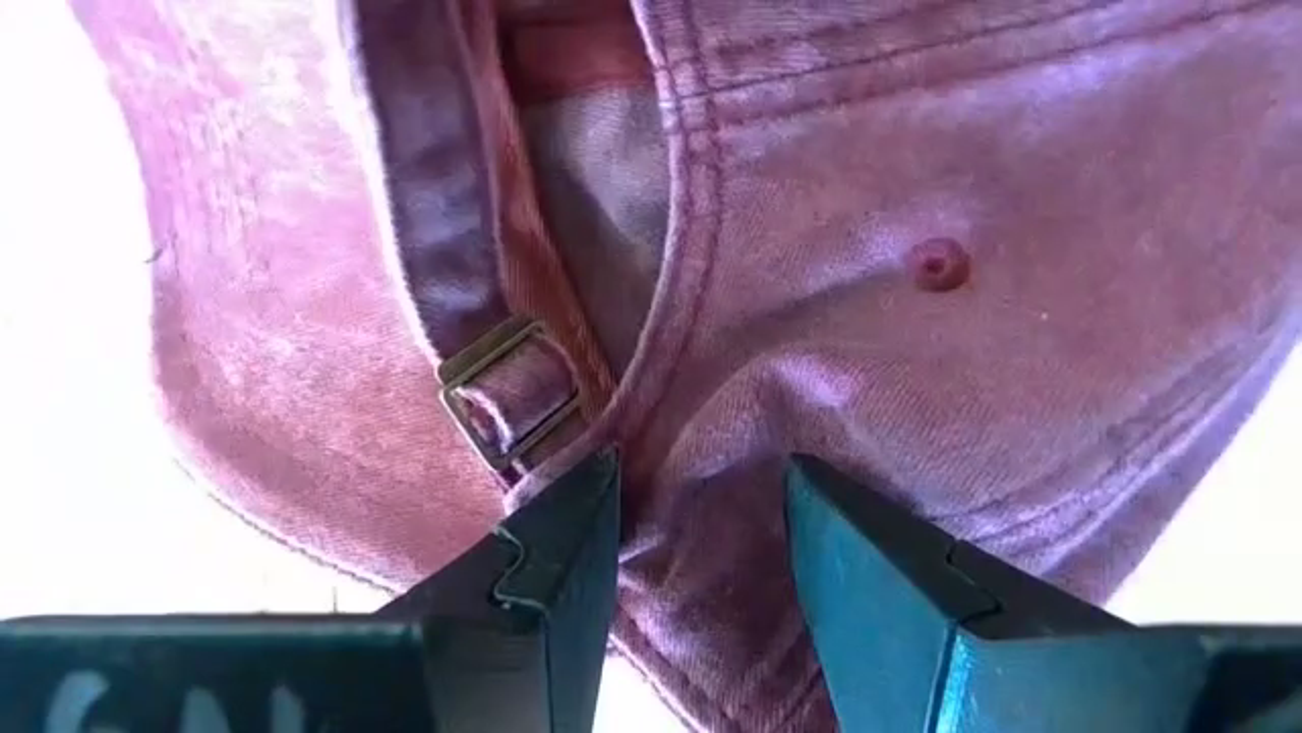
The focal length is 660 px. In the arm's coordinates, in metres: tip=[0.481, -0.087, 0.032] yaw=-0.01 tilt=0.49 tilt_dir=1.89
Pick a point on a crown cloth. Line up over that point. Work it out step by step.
Crown cloth: at (702, 560)
Spot straight below the gripper: (721, 484)
Error right in the image ≈ -0.003 m
Error up in the image ≈ -0.013 m
Image right, in the arm's axes = (cos(yaw), sin(yaw)) = (cos(-0.01), sin(-0.01)) = (1.000, -0.010)
Image up, in the arm's axes = (-sin(yaw), cos(yaw)) = (0.010, 1.000)
Move = error right × image right + error up × image up = -0.003 × (1.000, -0.010) + (-0.013) × (0.010, 1.000) = (-0.003, -0.013) m
New position = tip + move = (0.481, -0.087) + (-0.003, -0.013) = (0.478, -0.100) m
Length of the move = √((-0.003)² + (-0.013)²) = 0.013 m
Lined up before the move (within 0.02 m)? 0.013 < 0.02, so yes
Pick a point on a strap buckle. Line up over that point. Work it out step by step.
Strap buckle: at (509, 391)
Spot straight below the gripper: (721, 484)
Error right in the image ≈ -0.037 m
Error up in the image ≈ 0.017 m
Image right, in the arm's axes = (cos(yaw), sin(yaw)) = (cos(-0.01), sin(-0.01)) = (1.000, -0.010)
Image up, in the arm's axes = (-sin(yaw), cos(yaw)) = (0.010, 1.000)
Move = error right × image right + error up × image up = -0.037 × (1.000, -0.010) + 0.017 × (0.010, 1.000) = (-0.037, 0.017) m
New position = tip + move = (0.481, -0.087) + (-0.037, 0.017) = (0.444, -0.070) m
Length of the move = √((-0.037)² + 0.017²) = 0.041 m
Lined up before the move (within 0.02 m)? 0.041 ≥ 0.02, so no
